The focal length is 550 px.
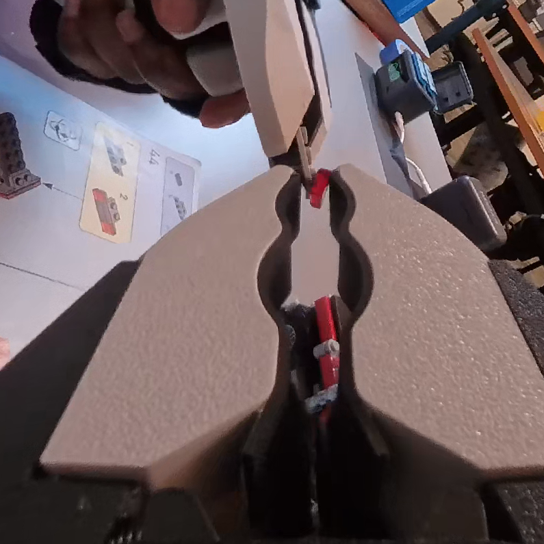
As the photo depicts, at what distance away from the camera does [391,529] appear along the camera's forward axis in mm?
248

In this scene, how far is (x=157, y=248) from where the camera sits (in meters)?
0.10

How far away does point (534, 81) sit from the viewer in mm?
2564

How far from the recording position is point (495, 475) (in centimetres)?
6.5

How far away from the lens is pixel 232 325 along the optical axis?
0.279 ft

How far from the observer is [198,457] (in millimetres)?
70

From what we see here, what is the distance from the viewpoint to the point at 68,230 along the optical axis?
0.23 m

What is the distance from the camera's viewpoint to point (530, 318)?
0.08 m

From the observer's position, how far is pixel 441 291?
88 millimetres
